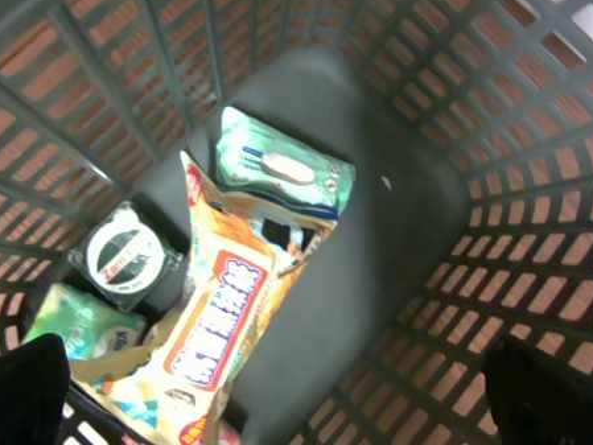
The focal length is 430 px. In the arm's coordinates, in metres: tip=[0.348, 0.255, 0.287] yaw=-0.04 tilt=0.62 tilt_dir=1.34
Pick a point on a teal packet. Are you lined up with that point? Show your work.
Teal packet: at (267, 163)
Where the gripper would land if lowered straight down: (232, 302)
Gap right in the picture ≈ 0.028 m
Gap up in the picture ≈ 0.103 m
Picture right, in the arm's axes = (cos(yaw), sin(yaw)) = (cos(-0.04), sin(-0.04)) = (0.999, -0.040)
Picture up, in the arm's axes = (-sin(yaw), cos(yaw)) = (0.040, 0.999)
Move = gap right × picture right + gap up × picture up = 0.028 × (0.999, -0.040) + 0.103 × (0.040, 0.999) = (0.032, 0.102) m
New position = tip + move = (0.348, 0.255) + (0.032, 0.102) = (0.380, 0.357) m
Distance to move = √(0.032² + 0.102²) = 0.107 m
Lined up (within 0.02 m)? 0.107 ≥ 0.02, so no
